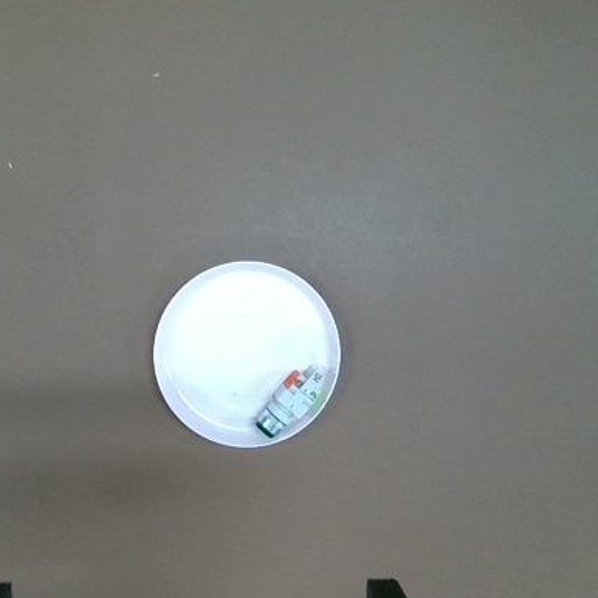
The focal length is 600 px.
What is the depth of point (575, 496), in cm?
63.1
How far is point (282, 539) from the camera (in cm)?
63.5
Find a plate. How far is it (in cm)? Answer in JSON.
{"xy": [248, 324], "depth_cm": 60.5}
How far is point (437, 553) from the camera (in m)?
0.638
